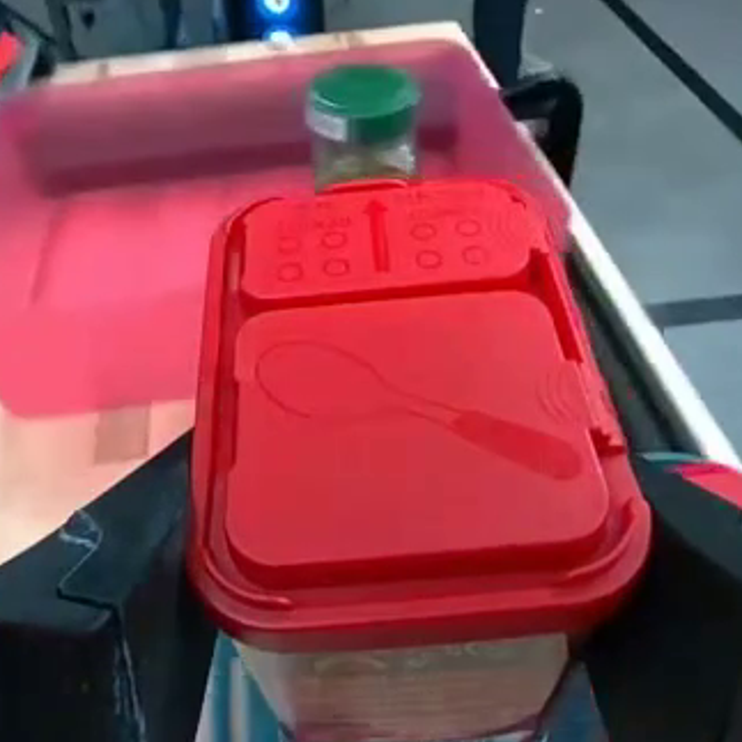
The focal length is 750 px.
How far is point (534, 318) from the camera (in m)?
0.084
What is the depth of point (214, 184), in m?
0.450
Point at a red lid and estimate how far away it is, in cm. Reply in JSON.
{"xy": [421, 515], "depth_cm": 7.1}
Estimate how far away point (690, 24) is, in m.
2.576
